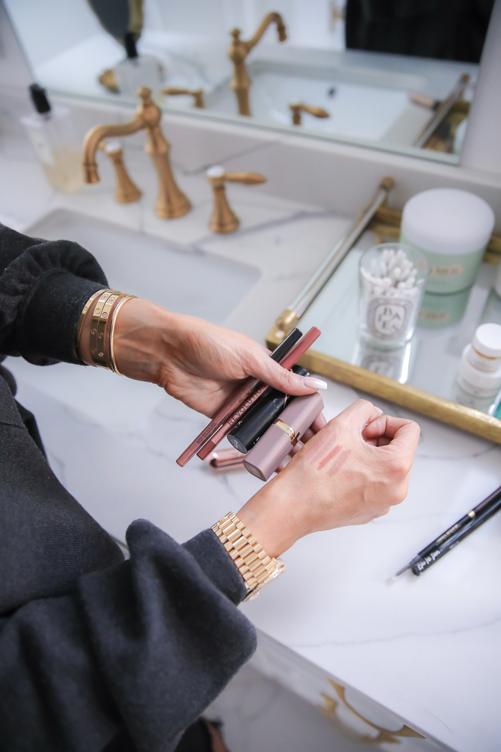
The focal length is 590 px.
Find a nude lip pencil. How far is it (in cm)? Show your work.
Location: (258, 392)
Opposite edges: (179, 463), (316, 328)
Size in the image = √((316 − 179)² + (463 − 328)²) = 192 px
Actual size ≈ 14.2 cm
Distance from the camera = focal length × actual size ÷ size in the image = 590 × 14.2 ÷ 192 = 43.6 cm
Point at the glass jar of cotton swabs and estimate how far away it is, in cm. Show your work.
Location: (390, 293)
Opposite edges: (382, 348), (397, 243)
Size in the image = √((397 − 382)² + (348 − 243)²) = 106 px
Actual size ≈ 9.3 cm
Distance from the camera = focal length × actual size ÷ size in the image = 590 × 9.3 ÷ 106 = 51.8 cm
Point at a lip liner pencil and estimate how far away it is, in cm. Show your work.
Location: (234, 401)
Opposite edges: (179, 463), (299, 331)
Size in the image = √((299 − 179)² + (463 − 331)²) = 178 px
Actual size ≈ 13.2 cm
Distance from the camera = focal length × actual size ÷ size in the image = 590 × 13.2 ÷ 178 = 43.8 cm
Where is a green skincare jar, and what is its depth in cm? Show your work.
Location: (448, 235)
Opposite edges: (439, 188), (458, 290)
Size in the image = √((458 − 439)² + (290 − 188)²) = 104 px
Actual size ≈ 9.4 cm
Distance from the camera = focal length × actual size ÷ size in the image = 590 × 9.4 ÷ 104 = 53.3 cm
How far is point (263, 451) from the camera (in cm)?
41.0
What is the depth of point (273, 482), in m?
0.41
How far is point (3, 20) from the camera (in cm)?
77.7
